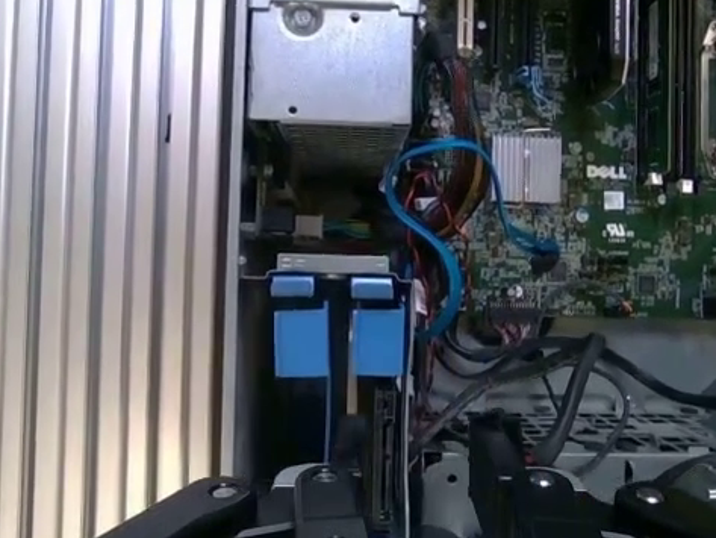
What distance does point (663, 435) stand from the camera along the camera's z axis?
0.331 m

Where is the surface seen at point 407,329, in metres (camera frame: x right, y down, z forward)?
(0.020, 0.024, 0.240)

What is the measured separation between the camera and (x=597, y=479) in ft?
0.976

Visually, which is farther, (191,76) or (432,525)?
(191,76)

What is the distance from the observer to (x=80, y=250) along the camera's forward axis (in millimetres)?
379

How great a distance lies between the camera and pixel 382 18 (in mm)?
227

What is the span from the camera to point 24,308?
0.376 meters

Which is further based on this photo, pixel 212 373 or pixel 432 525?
pixel 212 373

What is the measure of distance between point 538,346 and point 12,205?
339 mm

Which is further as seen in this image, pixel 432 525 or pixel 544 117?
pixel 544 117

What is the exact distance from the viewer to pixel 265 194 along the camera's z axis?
0.839 feet

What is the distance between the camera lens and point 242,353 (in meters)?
0.233

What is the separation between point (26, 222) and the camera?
14.83 inches

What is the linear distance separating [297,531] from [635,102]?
369 mm

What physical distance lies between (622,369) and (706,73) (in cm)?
19.9

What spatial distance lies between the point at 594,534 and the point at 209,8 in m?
0.385

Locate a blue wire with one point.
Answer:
(453, 281)

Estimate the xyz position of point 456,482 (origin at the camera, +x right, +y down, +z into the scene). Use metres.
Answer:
(0.048, 0.104, 0.294)
